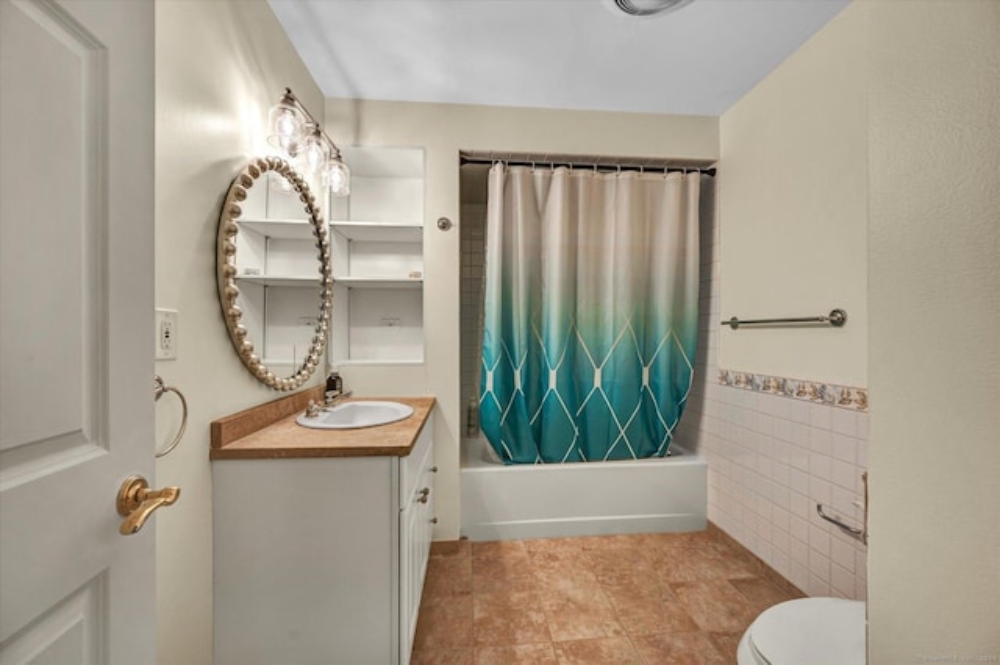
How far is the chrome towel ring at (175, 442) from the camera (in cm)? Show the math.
Endpoints: (158, 375), (160, 458)
Actual size ~ 19.8 cm
Size in pixels = sqrt((160 - 158)**2 + (458 - 375)**2) = 83 px
Focal length ~ 400 px
Distance from the camera = focal length * actual size / size in pixels = 400 * 19.8 / 83 = 95.4 cm
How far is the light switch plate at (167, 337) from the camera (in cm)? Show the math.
Endpoints: (166, 308), (164, 360)
Actual size ~ 12.8 cm
Size in pixels = sqrt((166 - 164)**2 + (360 - 308)**2) = 52 px
Distance from the camera = focal length * actual size / size in pixels = 400 * 12.8 / 52 = 98.5 cm
